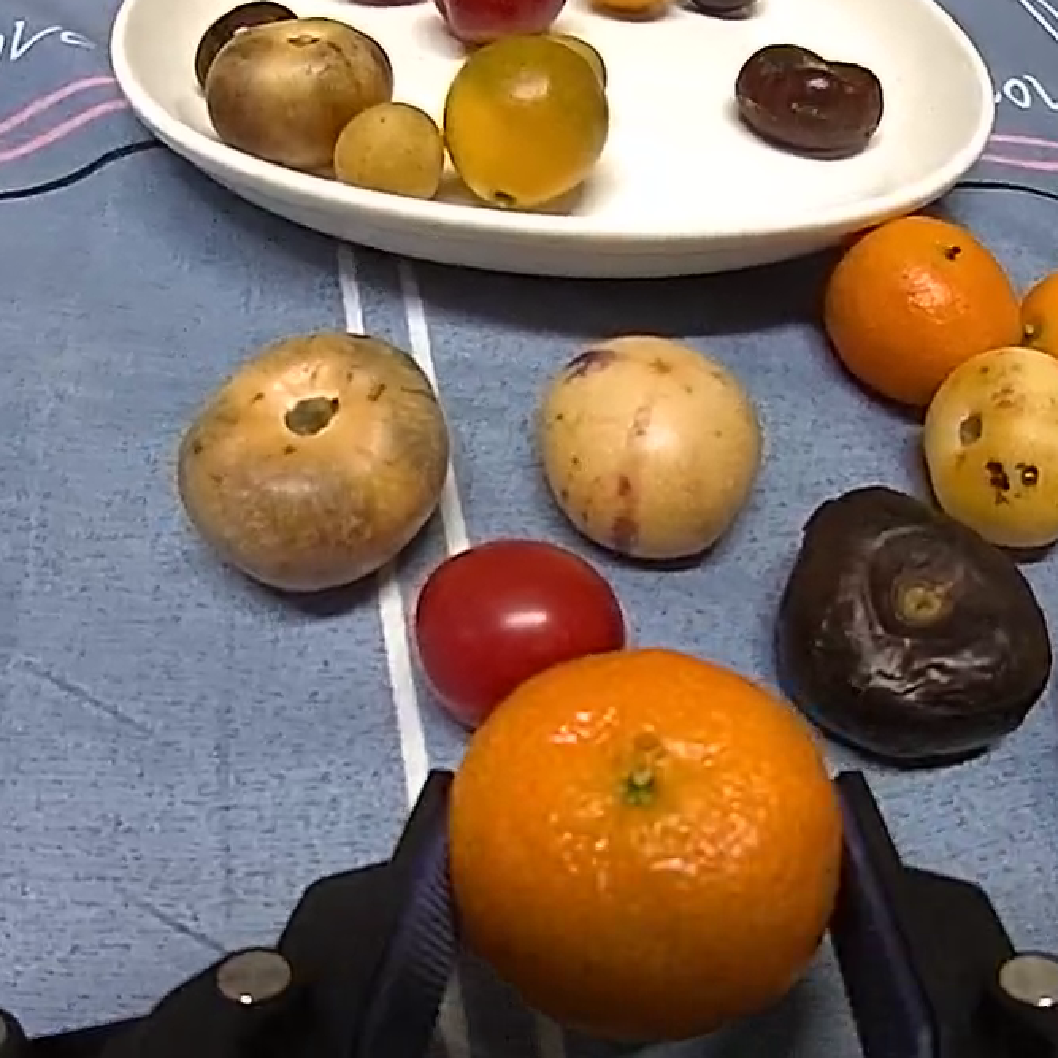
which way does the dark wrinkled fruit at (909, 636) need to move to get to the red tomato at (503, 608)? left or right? left
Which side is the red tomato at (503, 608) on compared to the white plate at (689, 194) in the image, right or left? left
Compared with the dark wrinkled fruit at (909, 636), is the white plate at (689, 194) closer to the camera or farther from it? farther
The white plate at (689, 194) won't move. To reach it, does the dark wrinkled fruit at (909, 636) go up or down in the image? up
